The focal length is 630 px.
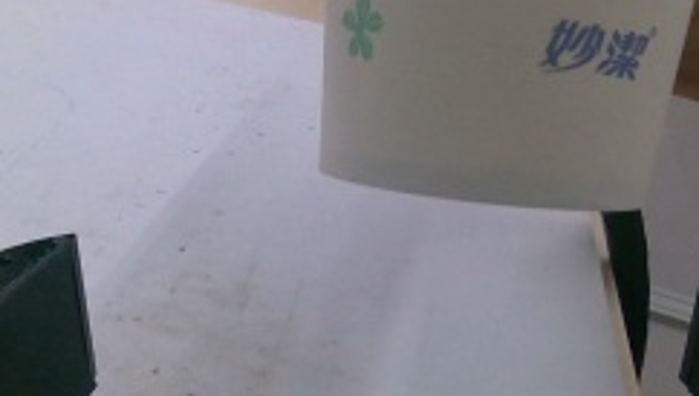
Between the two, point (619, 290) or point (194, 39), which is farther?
point (194, 39)

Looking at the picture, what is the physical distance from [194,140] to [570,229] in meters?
0.217

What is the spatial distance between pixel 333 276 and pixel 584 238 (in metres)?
0.150

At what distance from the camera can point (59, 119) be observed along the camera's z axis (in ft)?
1.152

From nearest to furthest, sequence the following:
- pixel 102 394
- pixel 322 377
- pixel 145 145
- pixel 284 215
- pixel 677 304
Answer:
pixel 102 394 < pixel 322 377 < pixel 284 215 < pixel 145 145 < pixel 677 304

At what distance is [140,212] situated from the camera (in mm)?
298

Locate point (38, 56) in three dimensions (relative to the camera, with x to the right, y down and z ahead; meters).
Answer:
(-0.201, -0.091, 0.406)

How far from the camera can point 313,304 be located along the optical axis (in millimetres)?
268

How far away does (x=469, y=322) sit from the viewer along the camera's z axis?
0.906 ft

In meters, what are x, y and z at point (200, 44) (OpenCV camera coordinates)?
(-0.108, -0.110, 0.462)

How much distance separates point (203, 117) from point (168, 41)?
109 mm

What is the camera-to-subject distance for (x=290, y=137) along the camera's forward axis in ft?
1.244

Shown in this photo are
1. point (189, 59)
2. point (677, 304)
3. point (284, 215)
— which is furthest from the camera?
point (677, 304)

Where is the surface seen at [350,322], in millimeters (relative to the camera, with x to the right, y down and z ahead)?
(0, 53, 263)

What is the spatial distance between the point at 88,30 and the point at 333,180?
0.232 meters

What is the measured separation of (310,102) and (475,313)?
0.198 metres

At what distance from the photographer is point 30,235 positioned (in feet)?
0.892

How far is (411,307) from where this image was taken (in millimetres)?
278

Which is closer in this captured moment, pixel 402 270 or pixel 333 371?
pixel 333 371

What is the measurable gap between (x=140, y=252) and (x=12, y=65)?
7.82 inches

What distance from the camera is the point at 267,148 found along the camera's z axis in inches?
14.35

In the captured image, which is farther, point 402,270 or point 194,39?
point 194,39

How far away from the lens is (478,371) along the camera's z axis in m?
0.254
